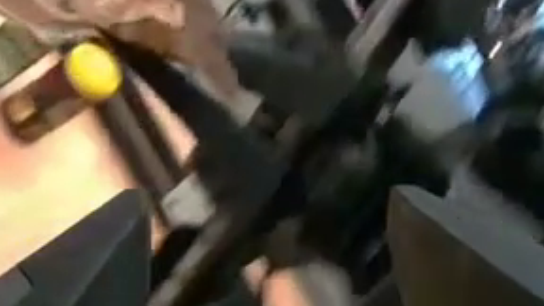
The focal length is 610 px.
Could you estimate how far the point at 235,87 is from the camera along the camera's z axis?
0.20 meters

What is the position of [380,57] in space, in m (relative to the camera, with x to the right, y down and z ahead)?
(0.037, -0.033, 0.217)

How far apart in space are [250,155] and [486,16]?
0.09 metres

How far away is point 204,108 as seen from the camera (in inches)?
7.72

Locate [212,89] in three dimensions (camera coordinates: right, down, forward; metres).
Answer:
(-0.019, -0.020, 0.192)

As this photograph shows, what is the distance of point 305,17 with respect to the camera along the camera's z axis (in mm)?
956

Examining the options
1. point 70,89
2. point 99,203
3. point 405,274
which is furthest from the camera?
point 99,203

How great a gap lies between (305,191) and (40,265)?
14.7 centimetres

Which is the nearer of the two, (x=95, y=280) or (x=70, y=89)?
(x=95, y=280)

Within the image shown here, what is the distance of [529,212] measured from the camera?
0.791 feet

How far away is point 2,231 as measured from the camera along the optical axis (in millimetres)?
489

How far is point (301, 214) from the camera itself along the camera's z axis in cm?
21.6

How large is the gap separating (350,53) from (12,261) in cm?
38.8

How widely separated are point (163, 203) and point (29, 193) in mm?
167

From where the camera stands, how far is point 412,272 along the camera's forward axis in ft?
0.32

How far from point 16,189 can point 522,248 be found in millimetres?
503

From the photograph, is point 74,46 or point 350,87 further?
point 74,46

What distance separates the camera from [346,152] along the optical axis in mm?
211

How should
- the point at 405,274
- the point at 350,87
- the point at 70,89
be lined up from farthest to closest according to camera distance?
the point at 70,89 > the point at 350,87 > the point at 405,274

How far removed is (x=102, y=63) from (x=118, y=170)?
0.511ft

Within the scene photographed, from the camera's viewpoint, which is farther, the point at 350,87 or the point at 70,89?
the point at 70,89

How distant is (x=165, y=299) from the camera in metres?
0.23

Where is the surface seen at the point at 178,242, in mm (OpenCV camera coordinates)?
(-39, 37, 251)
